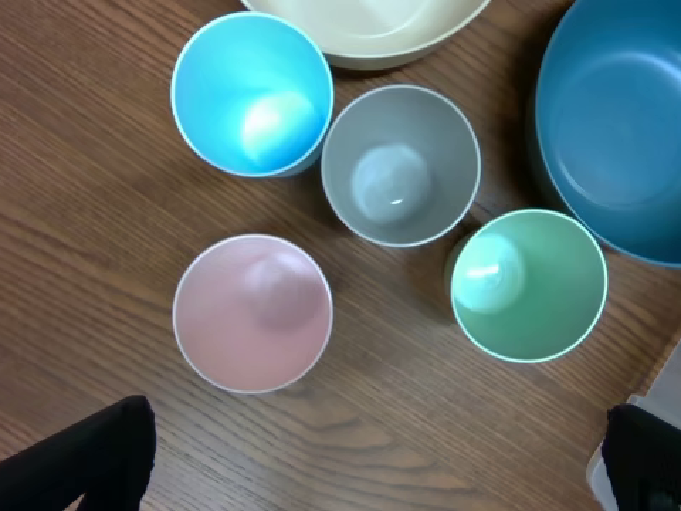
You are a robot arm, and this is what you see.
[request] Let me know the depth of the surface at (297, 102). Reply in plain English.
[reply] The camera is 300 millimeters from the surface at (297, 102).
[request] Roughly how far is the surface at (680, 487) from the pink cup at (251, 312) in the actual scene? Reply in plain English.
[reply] About 257 millimeters, straight-line.
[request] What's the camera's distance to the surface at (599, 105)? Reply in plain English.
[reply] It's roughly 291 millimeters from the lens.
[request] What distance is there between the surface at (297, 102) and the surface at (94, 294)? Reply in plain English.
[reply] Best guess: 182 millimeters.
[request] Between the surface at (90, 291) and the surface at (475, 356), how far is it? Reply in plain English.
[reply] About 259 millimeters.
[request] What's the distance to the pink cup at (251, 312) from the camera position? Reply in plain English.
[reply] The depth is 300 millimeters.
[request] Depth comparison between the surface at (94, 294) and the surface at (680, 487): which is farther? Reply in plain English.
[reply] The surface at (94, 294) is more distant.
